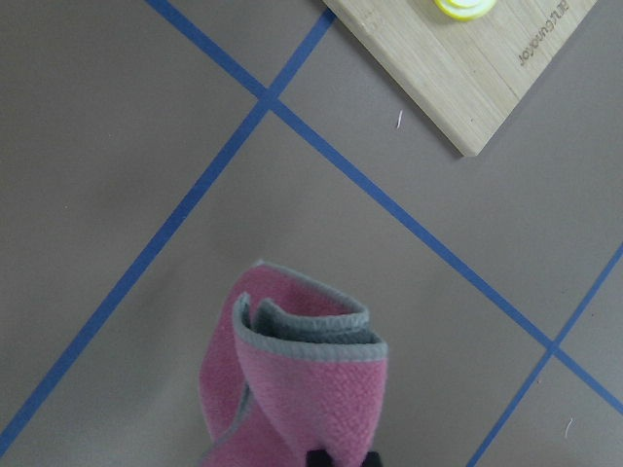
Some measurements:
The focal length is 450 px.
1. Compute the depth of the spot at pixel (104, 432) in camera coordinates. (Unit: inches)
Around 13.5 inches.
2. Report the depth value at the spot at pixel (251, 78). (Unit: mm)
Approximately 330 millimetres.
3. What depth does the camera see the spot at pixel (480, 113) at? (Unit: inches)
Looks like 15.1 inches.
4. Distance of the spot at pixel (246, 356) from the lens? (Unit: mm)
About 156 millimetres.
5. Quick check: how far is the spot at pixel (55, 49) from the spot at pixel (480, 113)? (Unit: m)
Straight line: 0.321 metres.
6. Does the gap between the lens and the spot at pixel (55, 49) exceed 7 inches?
yep
